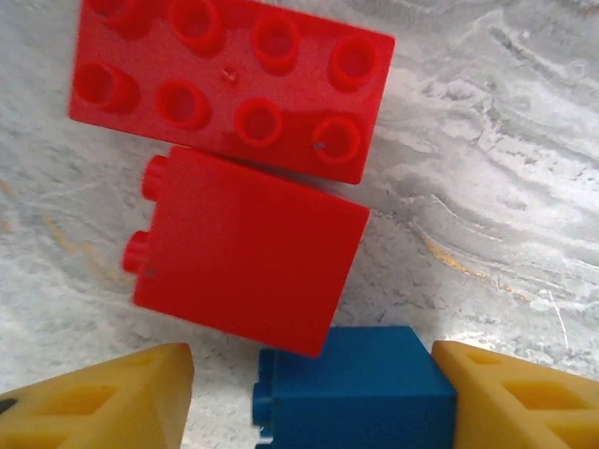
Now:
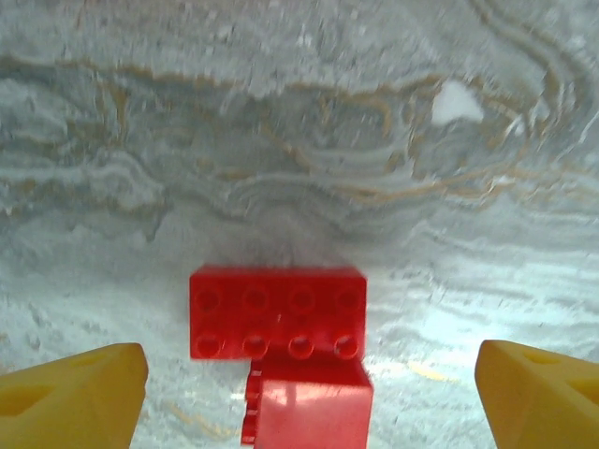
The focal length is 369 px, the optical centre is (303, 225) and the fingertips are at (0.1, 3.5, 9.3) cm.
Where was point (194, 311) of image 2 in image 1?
[81, 15]
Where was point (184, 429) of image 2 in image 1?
[64, 262]
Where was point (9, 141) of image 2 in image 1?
out of view
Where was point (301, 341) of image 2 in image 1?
[261, 116]
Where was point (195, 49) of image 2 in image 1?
out of view
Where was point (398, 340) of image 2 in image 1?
[412, 197]
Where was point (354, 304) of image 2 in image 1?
[365, 73]
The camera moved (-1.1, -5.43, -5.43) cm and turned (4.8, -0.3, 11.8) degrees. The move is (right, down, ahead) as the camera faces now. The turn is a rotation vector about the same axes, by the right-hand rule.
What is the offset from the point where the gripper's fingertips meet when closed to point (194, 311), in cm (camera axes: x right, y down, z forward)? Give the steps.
In image 1: (81, 15)
Lens distortion: small
Without the rotation = (81, 15) rotated by (-4.8, 0.3, -11.8) degrees = (58, 101)
Parallax in y = 101 - 311 = -210 px
Pixels from centre = 101 - 225 = -124 px
Depth = (focal length * move down - pixels from centre * move ahead) / parallax = (369 * (-5.43) - (-124) * (-5.43)) / (-210) = (-2003.67 - 673.32) / (-210) = -2676.99 / (-210) = 12.7 cm
Right of the camera = (x - centre x) * depth / focal length = (194 - 303) * 12.7 / 369 = -3.8 cm
Down from the camera = (y - centre y) * depth / focal length = (311 - 225) * 12.7 / 369 = 3.0 cm
Offset = (right, down, depth) - fingertips = (-3.8, 3.0, 12.7) - (0.1, 3.5, 9.3) = (-3.9, -0.5, 3.4) cm
Between the fingers? no
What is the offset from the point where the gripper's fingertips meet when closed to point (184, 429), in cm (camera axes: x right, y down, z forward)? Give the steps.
In image 1: (64, 262)
Lens distortion: small
Without the rotation = (64, 262) rotated by (-4.8, 0.3, -11.8) degrees = (79, 342)
Parallax in x = 79 - 184 = -105 px
Pixels from centre = 79 - 303 = -224 px
Depth = (focal length * move right - pixels from centre * move ahead) / parallax = (369 * (-1.1) - (-224) * (-5.43)) / (-105) = (-405.9 - 1216.32) / (-105) = -1622.22 / (-105) = 15.4 cm
Right of the camera ~ -5.1 cm
Down from the camera ~ 8.6 cm
Offset = (right, down, depth) - fingertips = (-5.1, 8.6, 15.4) - (0.1, 3.5, 9.3) = (-5.2, 5.1, 6.1) cm
Between the fingers? no
